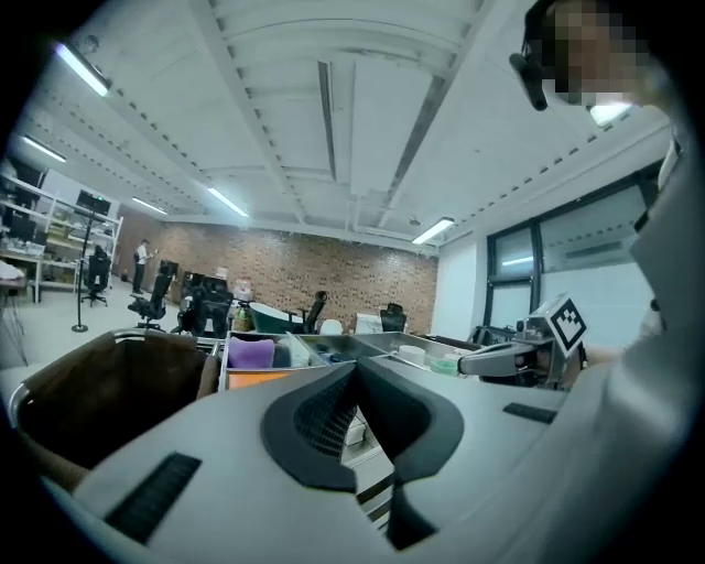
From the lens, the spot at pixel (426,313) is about 3.80m away.
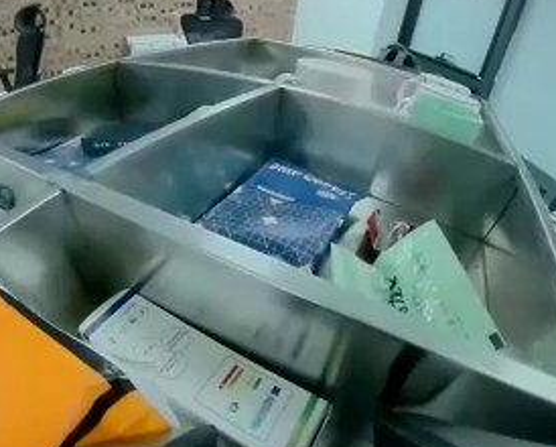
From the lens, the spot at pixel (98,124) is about 0.36m away.
